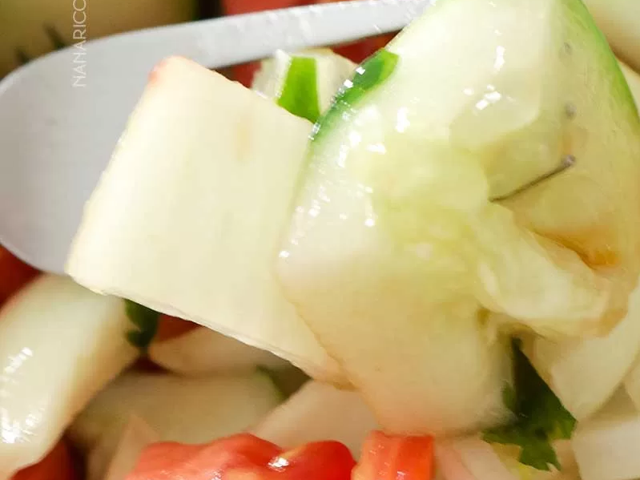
Q1. Before the grasp: does the chopped parsley at (x=532, y=418) fit within a 0.7 inches grip aperture? (Y/N)
A1. Y

